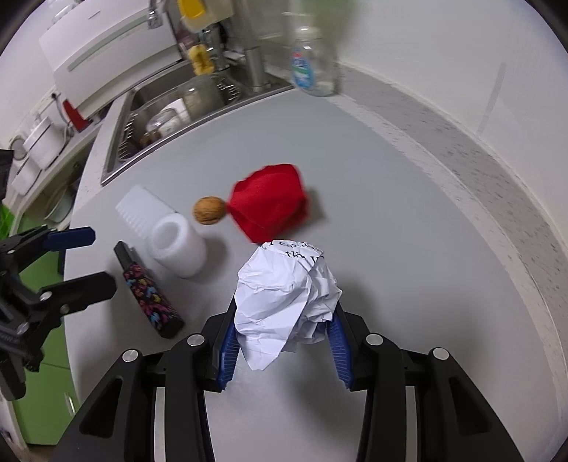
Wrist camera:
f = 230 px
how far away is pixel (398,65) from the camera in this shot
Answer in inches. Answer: 8.1 inches
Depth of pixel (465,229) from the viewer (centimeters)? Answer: 17.8 centimeters
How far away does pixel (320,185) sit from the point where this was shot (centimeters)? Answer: 22.7 centimeters
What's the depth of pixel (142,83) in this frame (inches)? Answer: 27.6 inches
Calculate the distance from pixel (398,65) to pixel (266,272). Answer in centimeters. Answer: 29.8 centimeters
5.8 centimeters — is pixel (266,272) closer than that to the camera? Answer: no
